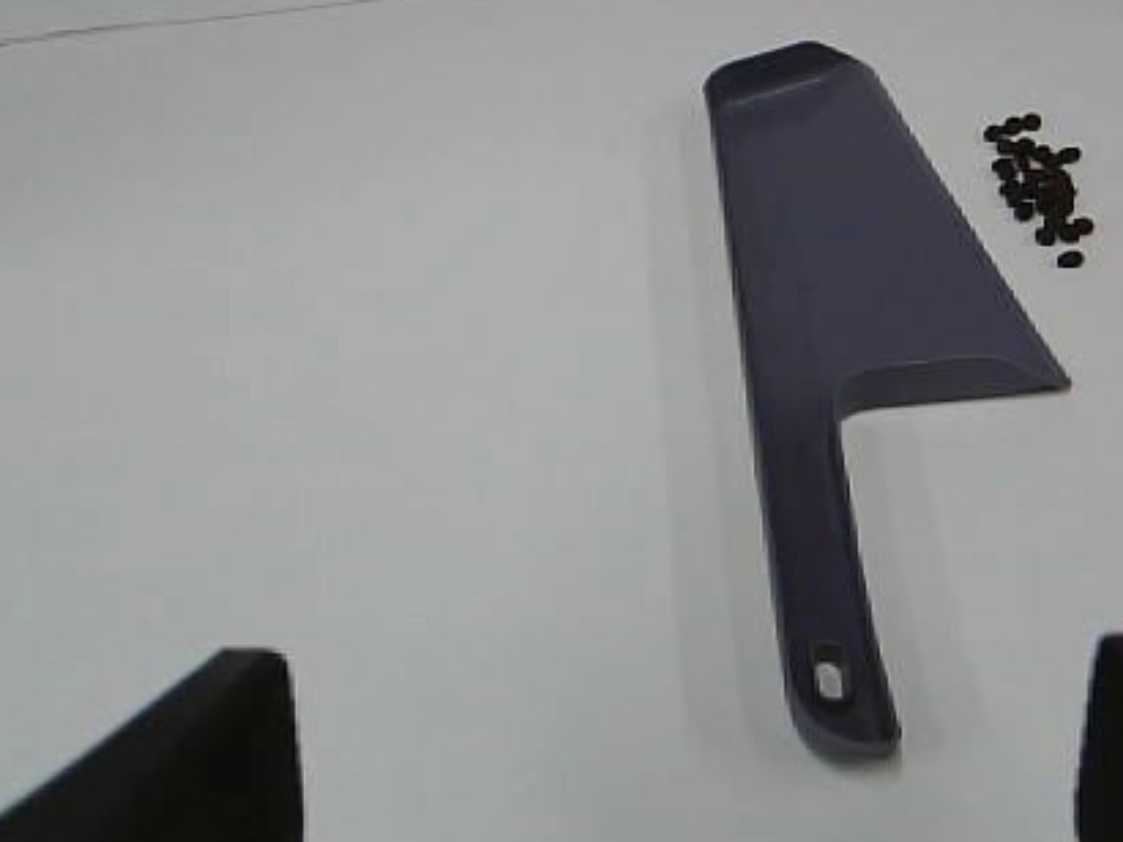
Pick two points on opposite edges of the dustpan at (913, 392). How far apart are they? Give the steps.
Actual size ≈ 10.8 cm
Endpoints: (750, 414), (1064, 372)
Size in the image = √((1064 − 750)² + (414 − 372)²) = 317 px
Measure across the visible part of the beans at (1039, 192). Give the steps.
Actual size ≈ 2.9 cm
Endpoints: (1004, 202), (1075, 183)
Size in the image = √((1075 − 1004)² + (202 − 183)²) = 73 px
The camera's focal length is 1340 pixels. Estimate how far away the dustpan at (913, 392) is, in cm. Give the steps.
Depth = focal length × actual size / size in the image = 1340 × 10.8 / 317 = 45.7 cm
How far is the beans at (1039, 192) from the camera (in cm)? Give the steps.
Depth = focal length × actual size / size in the image = 1340 × 2.9 / 73 = 53.2 cm
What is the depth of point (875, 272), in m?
0.49
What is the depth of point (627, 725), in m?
0.39
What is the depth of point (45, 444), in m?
0.47
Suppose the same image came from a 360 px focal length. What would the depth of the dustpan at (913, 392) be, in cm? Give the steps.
Depth = focal length × actual size / size in the image = 360 × 10.8 / 317 = 12.3 cm
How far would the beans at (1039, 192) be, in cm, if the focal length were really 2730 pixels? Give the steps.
Depth = focal length × actual size / size in the image = 2730 × 2.9 / 73 = 108.5 cm
